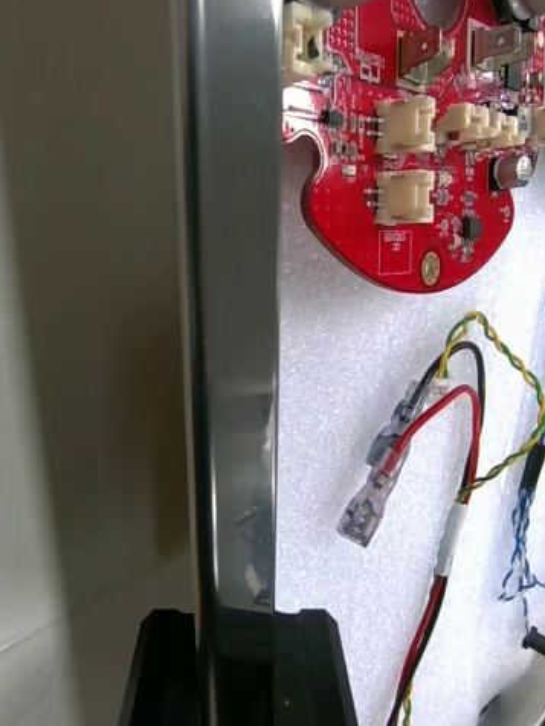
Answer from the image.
**Question:** Check the photo: how much farther is the spot at 165,465 than the spot at 5,462, in inches?
**Answer:** 1.0 inches

**Question:** Can you tell how far the spot at 321,594 is from the camera, in inches?
**Answer:** 6.9 inches

**Question:** need distance the spot at 165,465 to the spot at 138,310
[inches]
**Answer:** 1.2 inches

**Question:** How far off is the spot at 54,249 from whoever took this picture, in inches?
**Answer:** 3.3 inches

**Question:** How far off is the spot at 40,185 from whoever took this picture, in inches?
**Answer:** 3.1 inches

**Question:** How distant is the spot at 321,594 from the spot at 0,81, in inches?
**Answer:** 5.9 inches

**Question:** Say the depth of the spot at 138,310. [inches]
**Answer:** 3.8 inches

**Question:** Need depth of the spot at 0,81 from the camera. [inches]
**Answer:** 2.9 inches

